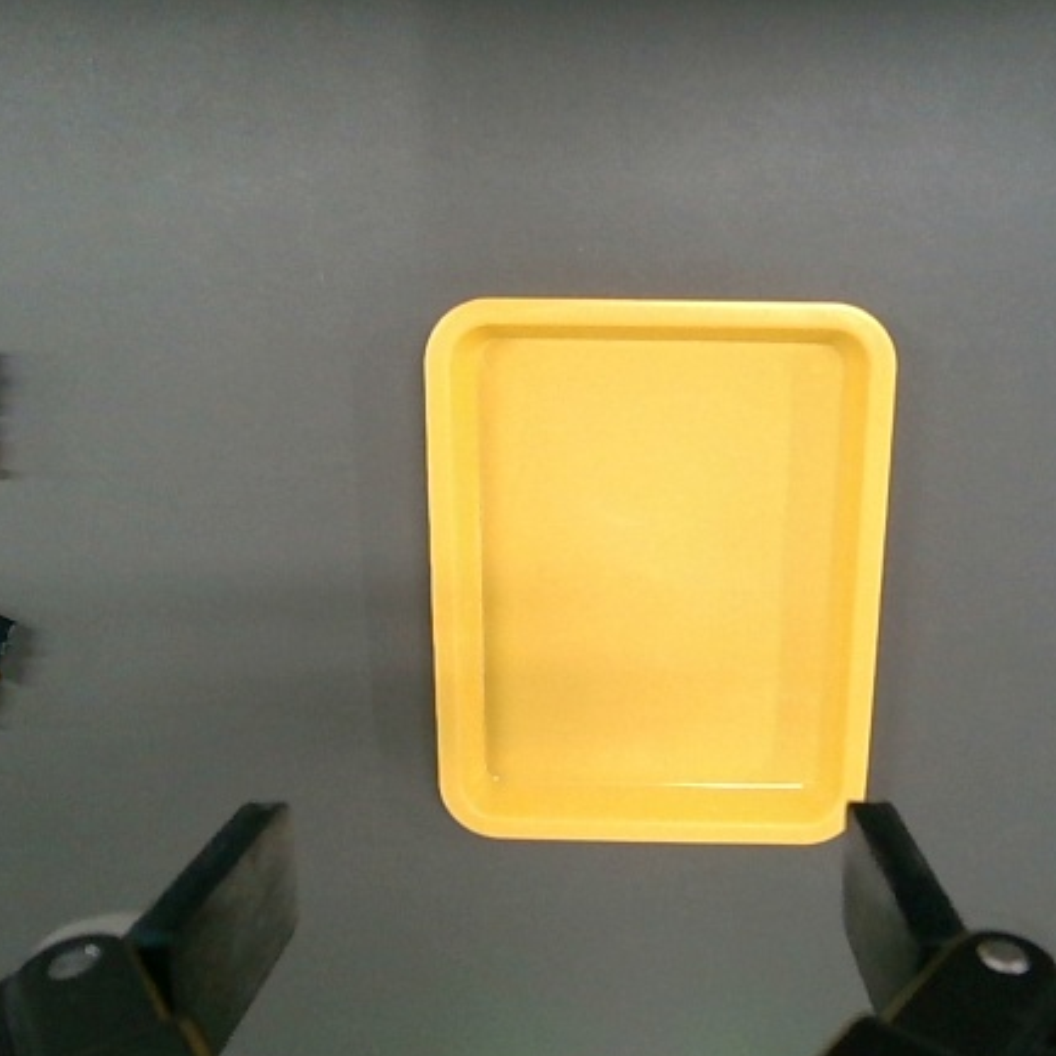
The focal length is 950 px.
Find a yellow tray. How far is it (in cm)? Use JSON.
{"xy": [658, 475], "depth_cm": 56.6}
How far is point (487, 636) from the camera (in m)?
0.591
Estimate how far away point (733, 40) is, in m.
0.517
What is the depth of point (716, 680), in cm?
59.3
